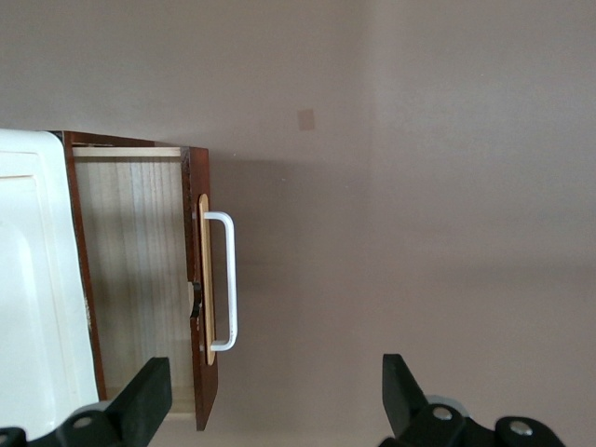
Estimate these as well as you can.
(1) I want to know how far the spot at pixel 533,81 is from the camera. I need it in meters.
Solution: The spot at pixel 533,81 sits 0.519 m from the camera.
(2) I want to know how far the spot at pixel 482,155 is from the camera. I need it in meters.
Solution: The spot at pixel 482,155 sits 0.541 m from the camera.
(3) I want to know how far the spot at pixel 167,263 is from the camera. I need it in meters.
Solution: The spot at pixel 167,263 sits 0.435 m from the camera.
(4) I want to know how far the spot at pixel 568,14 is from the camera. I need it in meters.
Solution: The spot at pixel 568,14 sits 0.501 m from the camera.
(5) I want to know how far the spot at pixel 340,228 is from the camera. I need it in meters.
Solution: The spot at pixel 340,228 sits 0.567 m from the camera.
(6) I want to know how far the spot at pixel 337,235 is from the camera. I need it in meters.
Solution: The spot at pixel 337,235 sits 0.569 m from the camera.
